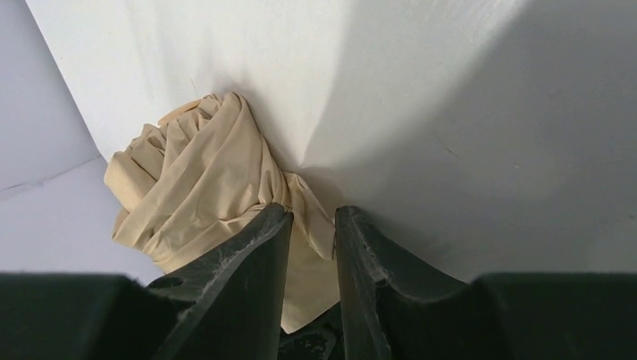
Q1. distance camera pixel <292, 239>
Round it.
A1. Depth: 15 centimeters.

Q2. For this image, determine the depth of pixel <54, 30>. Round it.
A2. Somewhere near 44 centimeters.

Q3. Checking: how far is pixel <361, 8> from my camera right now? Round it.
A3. It's roughly 9 centimeters from the lens.

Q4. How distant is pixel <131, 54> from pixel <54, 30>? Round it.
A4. Around 27 centimeters, point to point.

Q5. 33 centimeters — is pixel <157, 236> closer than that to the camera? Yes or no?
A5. Yes.

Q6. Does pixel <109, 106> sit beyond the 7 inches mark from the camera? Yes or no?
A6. Yes.

